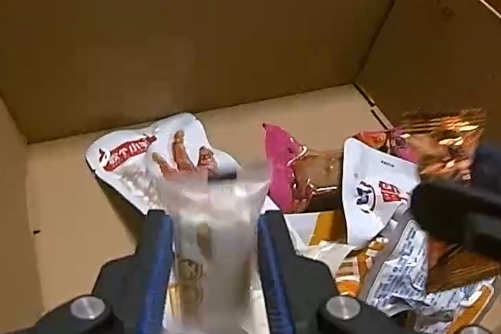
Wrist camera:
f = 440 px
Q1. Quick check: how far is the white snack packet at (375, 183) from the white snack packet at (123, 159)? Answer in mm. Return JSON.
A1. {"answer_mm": 151}

